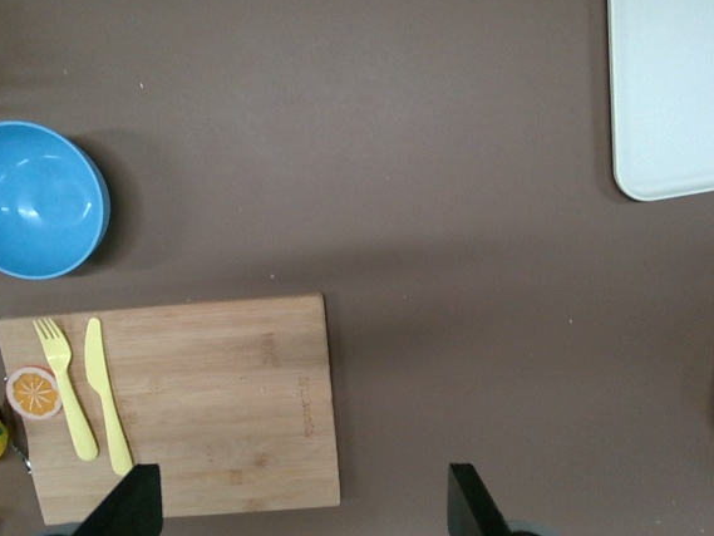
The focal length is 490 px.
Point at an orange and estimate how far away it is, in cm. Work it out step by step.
Pixel: (33, 392)
Edges: (6, 392), (58, 392)
Size in pixels = 58 - 6 = 52 px
Physical size ~ 5.4 cm
Depth = focal length * physical size / size in pixels = 490 * 5.4 / 52 = 50.9 cm
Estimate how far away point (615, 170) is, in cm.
46.5
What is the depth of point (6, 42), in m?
0.441
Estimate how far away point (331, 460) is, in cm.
52.0
